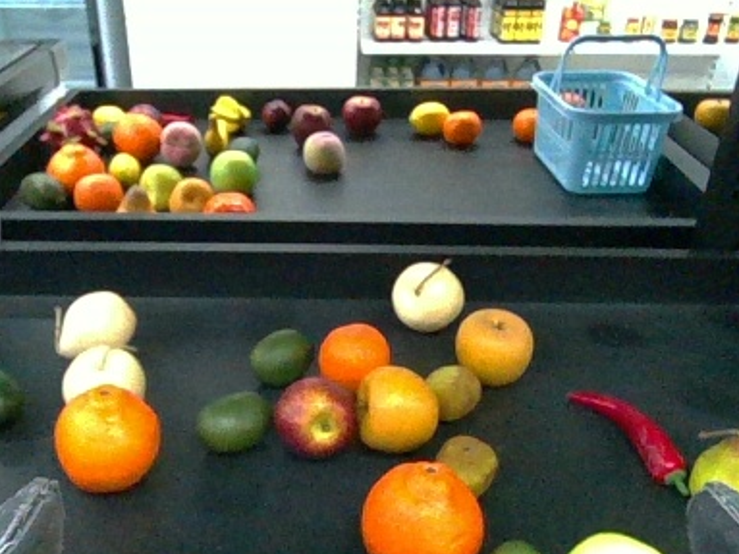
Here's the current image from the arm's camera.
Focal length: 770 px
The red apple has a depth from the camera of 73 cm.
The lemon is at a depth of 168 cm.
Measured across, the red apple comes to 8 cm.
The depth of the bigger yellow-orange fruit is 73 cm.
